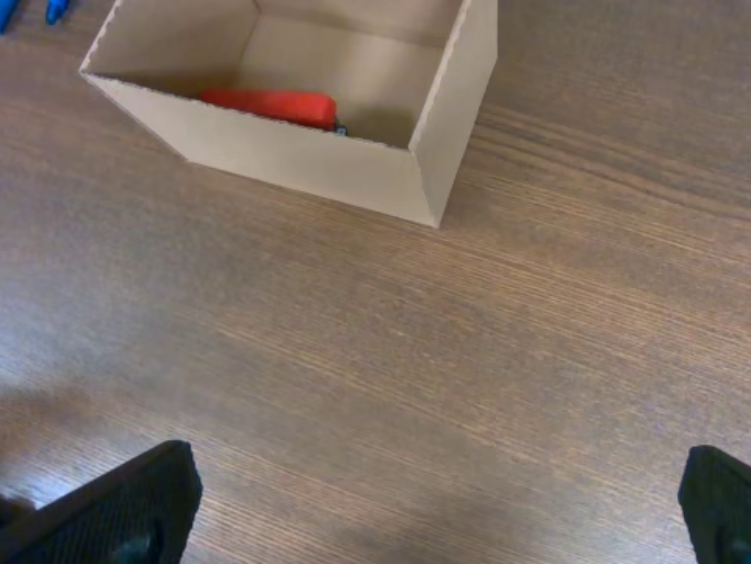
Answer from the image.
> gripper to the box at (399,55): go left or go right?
Pretty sure it's left.
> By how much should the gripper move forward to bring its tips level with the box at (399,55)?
13.0 in more.
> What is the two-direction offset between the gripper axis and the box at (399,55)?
Shift 1.3 in to the left and 2.6 in up.
